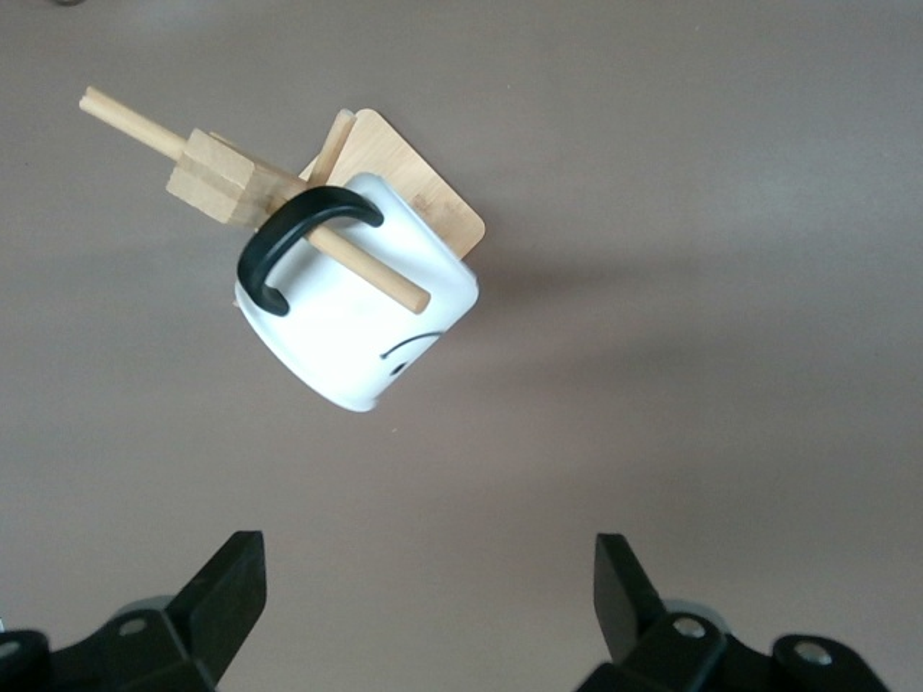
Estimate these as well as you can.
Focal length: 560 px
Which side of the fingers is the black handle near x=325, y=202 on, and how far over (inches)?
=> Should be 1.7 in to the left.
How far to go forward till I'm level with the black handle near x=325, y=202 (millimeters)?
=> That'd be 57 mm.
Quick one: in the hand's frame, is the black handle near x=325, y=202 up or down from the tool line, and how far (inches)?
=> It's 4.5 in up.
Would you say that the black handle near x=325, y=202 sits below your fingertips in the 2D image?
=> No.
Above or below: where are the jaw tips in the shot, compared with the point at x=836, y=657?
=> The jaw tips appear above the point at x=836, y=657 in the shot.
